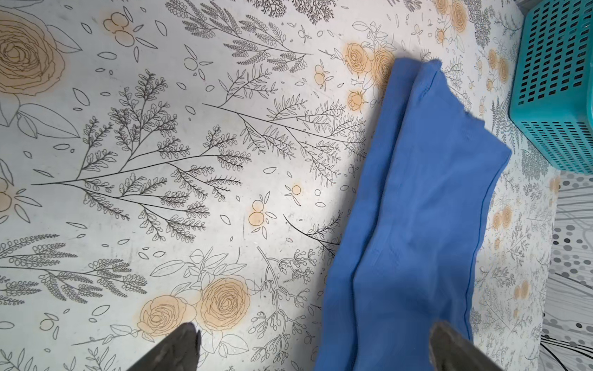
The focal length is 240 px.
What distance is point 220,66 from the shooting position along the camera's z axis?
7.03 inches

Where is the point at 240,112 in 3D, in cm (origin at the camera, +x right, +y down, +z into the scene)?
(-4.2, -5.2, 18.6)

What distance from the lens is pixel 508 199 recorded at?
1.340 feet

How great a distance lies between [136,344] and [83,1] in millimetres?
196

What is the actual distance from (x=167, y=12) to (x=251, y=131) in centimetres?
8.6

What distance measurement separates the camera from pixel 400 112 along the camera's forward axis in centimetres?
24.7

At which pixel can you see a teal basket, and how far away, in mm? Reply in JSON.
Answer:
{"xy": [558, 76], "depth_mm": 336}

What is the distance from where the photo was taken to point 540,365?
567 mm

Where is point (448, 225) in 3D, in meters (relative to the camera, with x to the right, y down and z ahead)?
(0.192, 0.047, 0.288)

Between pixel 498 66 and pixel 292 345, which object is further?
pixel 498 66

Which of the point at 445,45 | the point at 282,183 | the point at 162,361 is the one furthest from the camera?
the point at 445,45

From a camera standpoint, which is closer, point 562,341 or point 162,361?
point 162,361

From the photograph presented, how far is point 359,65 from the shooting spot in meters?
0.240

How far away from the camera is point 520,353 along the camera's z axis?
461 mm

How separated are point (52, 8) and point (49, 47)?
0.065 ft

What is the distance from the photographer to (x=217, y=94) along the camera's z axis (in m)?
0.178

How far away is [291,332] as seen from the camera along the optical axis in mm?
209

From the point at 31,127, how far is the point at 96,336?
0.117 metres
